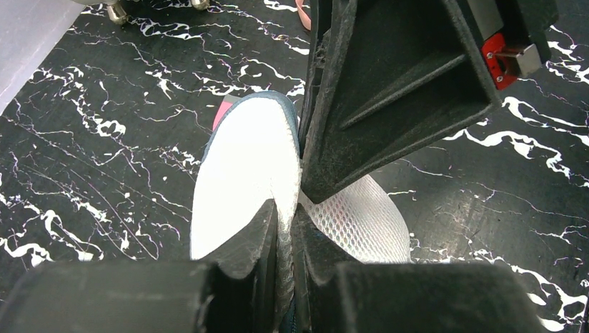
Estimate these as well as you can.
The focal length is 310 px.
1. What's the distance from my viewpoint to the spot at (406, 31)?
about 10.8 cm
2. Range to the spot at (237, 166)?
about 17.9 cm
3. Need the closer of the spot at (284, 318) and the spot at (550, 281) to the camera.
the spot at (284, 318)
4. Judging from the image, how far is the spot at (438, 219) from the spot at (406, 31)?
about 23.3 cm
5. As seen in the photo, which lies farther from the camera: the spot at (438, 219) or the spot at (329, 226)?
the spot at (438, 219)
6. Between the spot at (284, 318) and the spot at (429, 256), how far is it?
about 21.7 cm
